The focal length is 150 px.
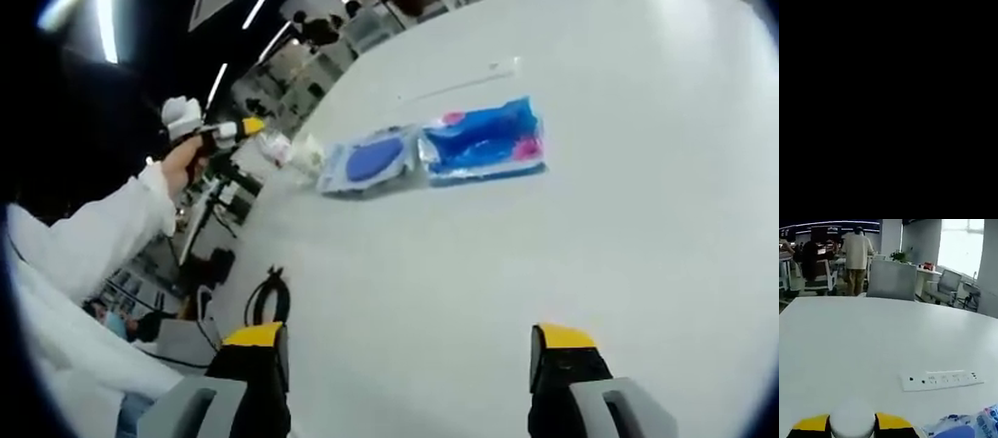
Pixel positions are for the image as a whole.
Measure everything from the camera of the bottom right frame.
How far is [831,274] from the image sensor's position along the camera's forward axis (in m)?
2.195

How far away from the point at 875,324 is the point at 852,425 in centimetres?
49.5

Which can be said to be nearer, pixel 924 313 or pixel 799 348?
pixel 799 348

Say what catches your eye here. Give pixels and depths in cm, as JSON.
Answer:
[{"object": "white power strip", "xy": [943, 379], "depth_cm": 37.5}, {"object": "grey chair", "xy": [891, 280], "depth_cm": 146.5}, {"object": "white table", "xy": [854, 343], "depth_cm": 44.5}]

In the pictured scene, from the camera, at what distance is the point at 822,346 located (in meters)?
0.403

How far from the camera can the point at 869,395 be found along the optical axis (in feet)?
0.968

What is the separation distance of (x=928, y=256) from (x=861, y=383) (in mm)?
5064

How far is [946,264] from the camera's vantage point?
3.674 meters

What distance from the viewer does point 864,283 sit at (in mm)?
2840

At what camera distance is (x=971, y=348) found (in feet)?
1.808

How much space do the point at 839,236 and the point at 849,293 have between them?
1350mm

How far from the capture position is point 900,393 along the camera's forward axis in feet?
1.028

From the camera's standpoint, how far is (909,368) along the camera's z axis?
39.2cm

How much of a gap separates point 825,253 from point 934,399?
86.51 inches

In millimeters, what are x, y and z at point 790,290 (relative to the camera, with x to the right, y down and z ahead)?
(-2020, -901, 2676)

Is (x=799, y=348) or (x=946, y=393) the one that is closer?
(x=946, y=393)

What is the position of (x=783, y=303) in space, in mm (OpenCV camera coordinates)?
(-2036, -567, 2459)

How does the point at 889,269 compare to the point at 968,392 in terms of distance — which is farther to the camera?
the point at 889,269
